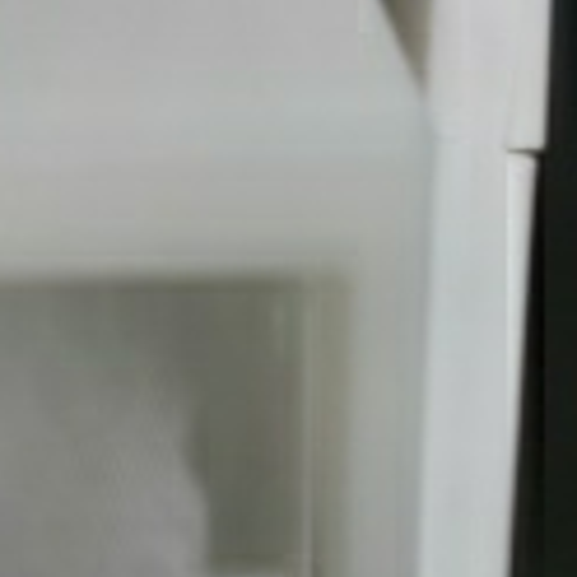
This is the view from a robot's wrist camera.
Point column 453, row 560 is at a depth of 12.5 centimetres.
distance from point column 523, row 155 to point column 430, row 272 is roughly 2.0 centimetres
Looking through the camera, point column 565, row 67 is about 15.9 centimetres away.
